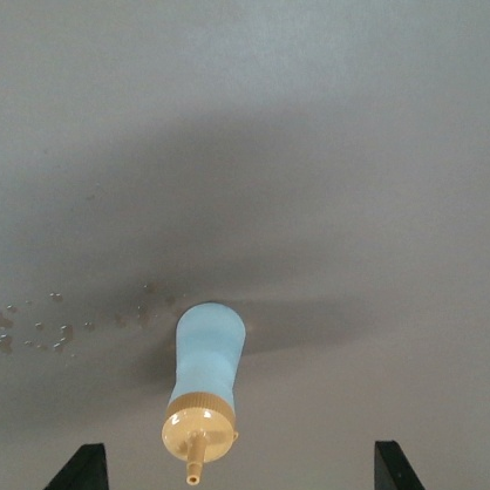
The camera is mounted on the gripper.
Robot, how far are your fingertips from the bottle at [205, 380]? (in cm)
approx. 19.7 centimeters
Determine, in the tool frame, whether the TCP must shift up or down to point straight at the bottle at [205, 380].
down
